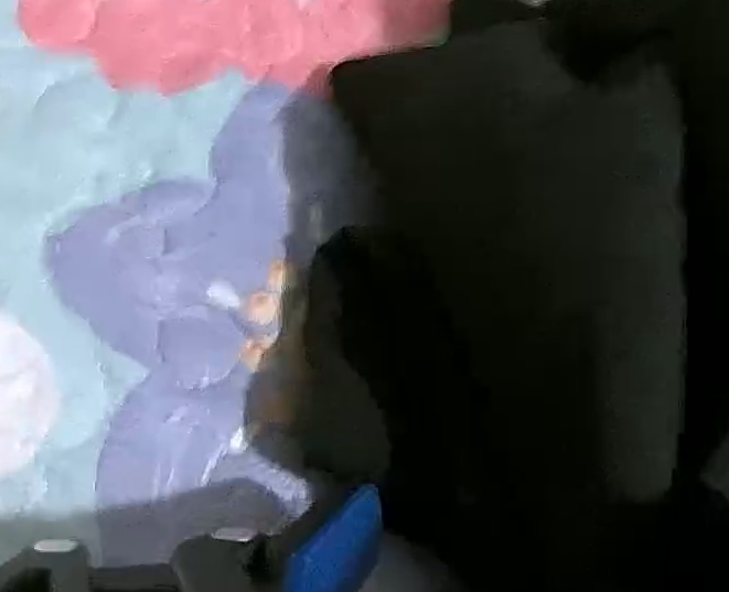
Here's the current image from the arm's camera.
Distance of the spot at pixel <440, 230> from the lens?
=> Around 16.8 centimetres.
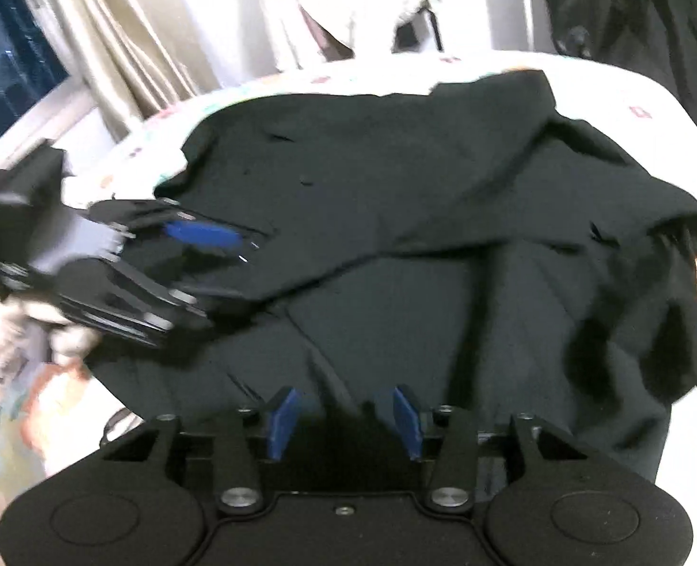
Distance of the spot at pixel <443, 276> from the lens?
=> Around 23.4 centimetres.
